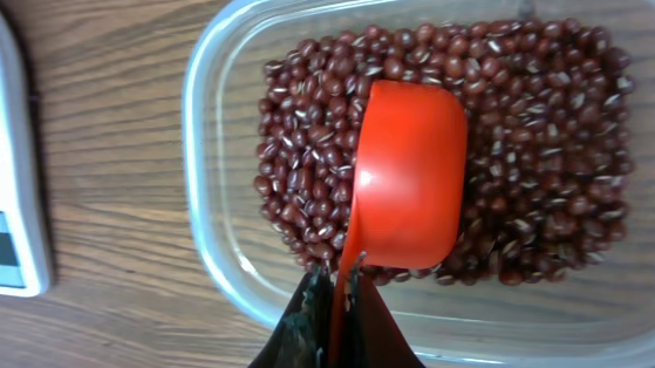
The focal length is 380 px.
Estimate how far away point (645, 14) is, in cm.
14.9
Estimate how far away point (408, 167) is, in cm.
10.0
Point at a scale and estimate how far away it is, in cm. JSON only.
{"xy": [12, 240], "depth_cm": 24.4}
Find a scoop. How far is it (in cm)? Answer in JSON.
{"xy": [402, 231], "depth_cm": 10.1}
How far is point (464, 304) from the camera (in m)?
0.179
